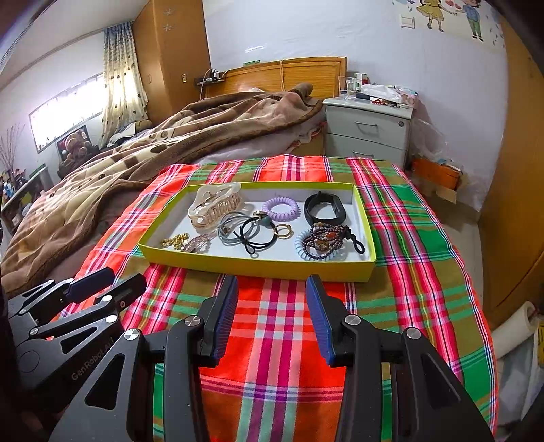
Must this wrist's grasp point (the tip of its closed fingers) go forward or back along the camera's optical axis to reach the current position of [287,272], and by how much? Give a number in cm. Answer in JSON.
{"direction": "forward", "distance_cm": 7.3}

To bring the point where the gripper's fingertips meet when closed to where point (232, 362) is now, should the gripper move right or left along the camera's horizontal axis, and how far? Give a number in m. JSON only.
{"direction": "left", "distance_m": 0.033}

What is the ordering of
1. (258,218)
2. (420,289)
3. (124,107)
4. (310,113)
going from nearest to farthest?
(420,289) → (258,218) → (310,113) → (124,107)

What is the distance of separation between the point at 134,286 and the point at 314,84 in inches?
55.86

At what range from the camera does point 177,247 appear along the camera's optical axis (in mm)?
260

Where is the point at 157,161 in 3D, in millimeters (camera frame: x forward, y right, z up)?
(551, -345, 204)

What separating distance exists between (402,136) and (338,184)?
2.170ft

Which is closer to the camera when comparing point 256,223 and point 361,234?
point 361,234

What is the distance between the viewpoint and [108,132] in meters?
1.651

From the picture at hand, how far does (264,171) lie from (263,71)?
140.1 centimetres

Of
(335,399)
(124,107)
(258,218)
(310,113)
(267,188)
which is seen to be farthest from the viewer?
(124,107)

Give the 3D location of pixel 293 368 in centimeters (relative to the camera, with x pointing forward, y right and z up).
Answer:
(14.2, 1.9, -11.4)

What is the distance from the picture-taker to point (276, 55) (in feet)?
4.007

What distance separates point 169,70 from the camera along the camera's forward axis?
1.385 m

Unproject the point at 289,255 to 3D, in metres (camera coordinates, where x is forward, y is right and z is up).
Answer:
(0.235, 0.022, -0.031)

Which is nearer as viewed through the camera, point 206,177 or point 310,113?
point 206,177

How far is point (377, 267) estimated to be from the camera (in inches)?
8.26

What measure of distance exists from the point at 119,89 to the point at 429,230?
2.873 meters

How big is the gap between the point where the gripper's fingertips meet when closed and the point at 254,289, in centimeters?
8.6

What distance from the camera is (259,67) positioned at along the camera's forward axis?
1.275 metres

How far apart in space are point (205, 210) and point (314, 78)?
1.286m

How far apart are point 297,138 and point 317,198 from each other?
2.049 feet

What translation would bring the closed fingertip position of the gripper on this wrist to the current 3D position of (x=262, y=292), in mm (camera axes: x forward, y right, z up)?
(77, -9, -28)

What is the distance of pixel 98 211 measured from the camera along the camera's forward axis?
16.41 inches

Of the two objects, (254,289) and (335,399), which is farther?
(254,289)

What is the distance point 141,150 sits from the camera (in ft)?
2.601

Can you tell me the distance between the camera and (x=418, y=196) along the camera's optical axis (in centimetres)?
29.8
